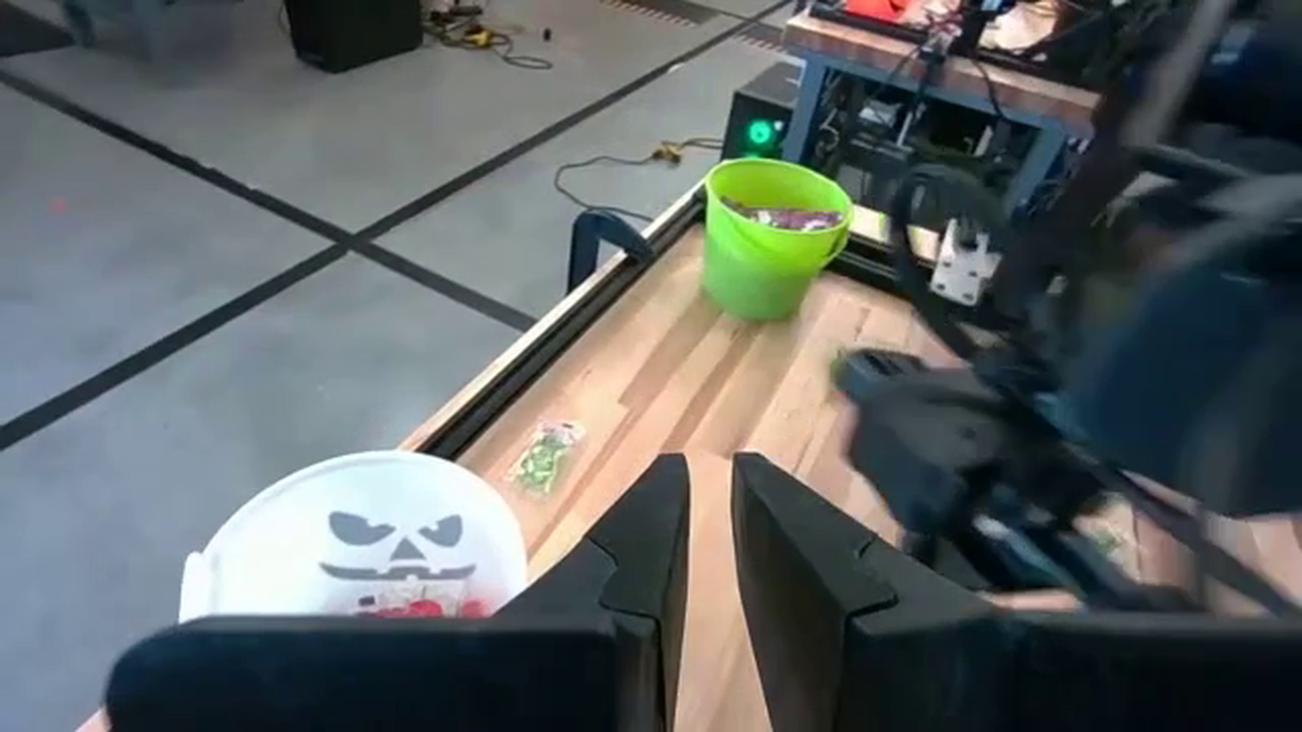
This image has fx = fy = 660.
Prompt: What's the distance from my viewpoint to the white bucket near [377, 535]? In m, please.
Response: approximately 0.39 m

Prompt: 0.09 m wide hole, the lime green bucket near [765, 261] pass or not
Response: no

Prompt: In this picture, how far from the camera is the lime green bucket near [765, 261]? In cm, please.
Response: approximately 62 cm

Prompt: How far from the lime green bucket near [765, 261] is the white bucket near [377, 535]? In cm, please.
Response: approximately 41 cm

